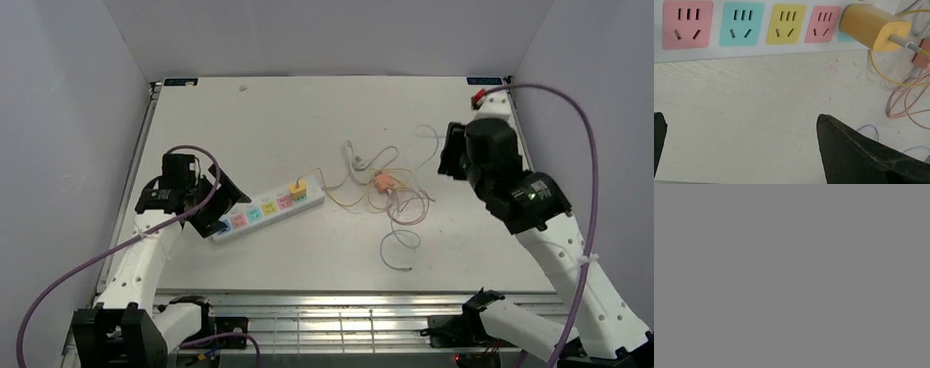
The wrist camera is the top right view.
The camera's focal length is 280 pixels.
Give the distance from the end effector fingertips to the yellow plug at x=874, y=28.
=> 151 mm
